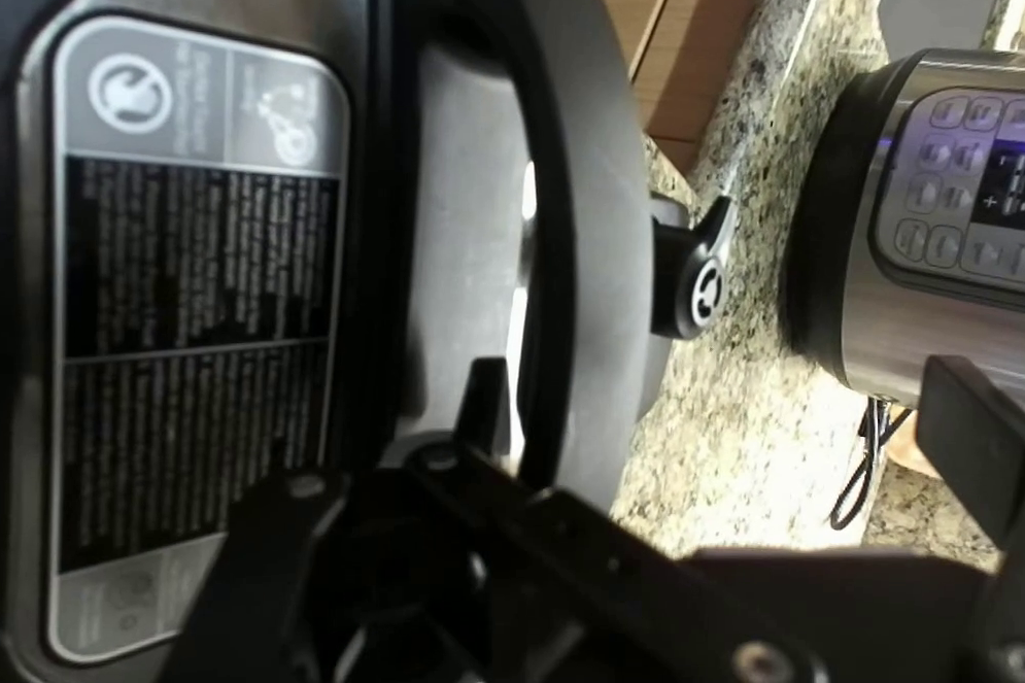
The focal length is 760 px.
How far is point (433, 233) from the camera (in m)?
0.146
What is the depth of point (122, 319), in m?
0.119
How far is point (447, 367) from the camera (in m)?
0.156
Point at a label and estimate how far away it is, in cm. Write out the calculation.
Pixel: (202, 120)
Edges: (55, 339), (333, 342)
Size in pixels = √((333 - 55)² + (342 - 339)²) = 278 px
Physical size ≈ 4.5 cm
Distance = focal length × physical size / size in pixels = 760 × 4.5 / 278 = 12.3 cm
